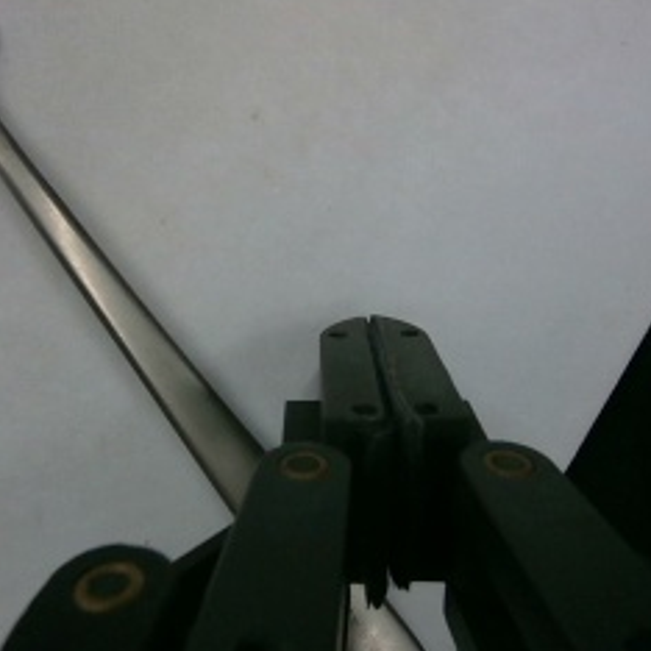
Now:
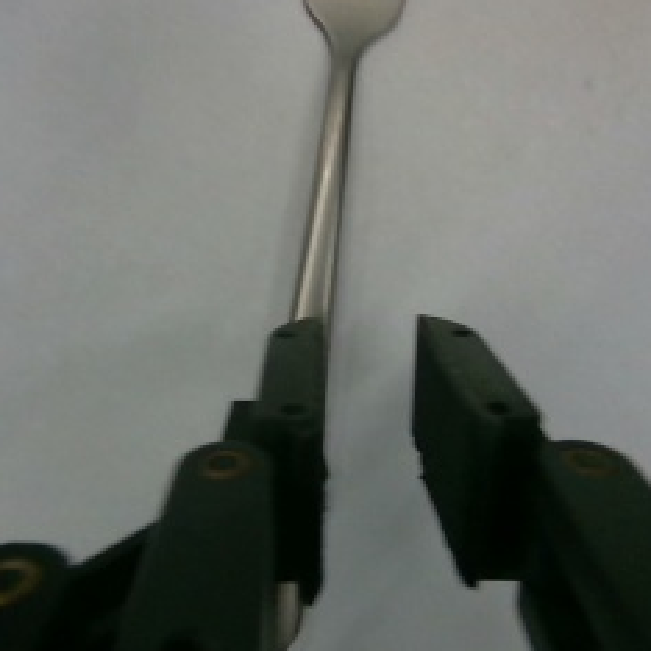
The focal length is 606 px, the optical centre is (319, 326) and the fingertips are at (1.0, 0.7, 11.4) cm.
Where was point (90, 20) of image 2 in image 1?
out of view
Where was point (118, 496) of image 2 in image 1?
out of view
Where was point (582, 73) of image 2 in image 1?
[247, 105]
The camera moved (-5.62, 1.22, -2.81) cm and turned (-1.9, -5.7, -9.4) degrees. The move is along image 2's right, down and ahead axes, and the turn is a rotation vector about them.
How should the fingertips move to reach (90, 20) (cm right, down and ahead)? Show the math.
Match in image 1: out of view, so can't triangulate
Depth ~ 12.9 cm
Right of the camera = (x - centre x) * depth / focal length = (90 - 319) * 12.9 / 606 = -4.9 cm
Down from the camera = (y - centre y) * depth / focal length = (20 - 326) * 12.9 / 606 = -6.5 cm
From the fingertips = (right, down, depth) - fingertips = (-4.9, -6.5, 12.9) - (1.0, 0.7, 11.4) = (-5.9, -7.2, 1.5) cm
If I closed now, would that point be between the fingertips? no
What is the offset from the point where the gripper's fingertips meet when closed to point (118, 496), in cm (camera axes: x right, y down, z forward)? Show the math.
Match in image 1: out of view, so can't triangulate
Depth ~ 12.6 cm
Right of the camera = (x - centre x) * depth / focal length = (118 - 319) * 12.6 / 606 = -4.2 cm
Down from the camera = (y - centre y) * depth / focal length = (496 - 326) * 12.6 / 606 = 3.5 cm
From the fingertips = (right, down, depth) - fingertips = (-4.2, 3.5, 12.6) - (1.0, 0.7, 11.4) = (-5.2, 2.8, 1.2) cm
If I closed now, would that point be between the fingertips? no
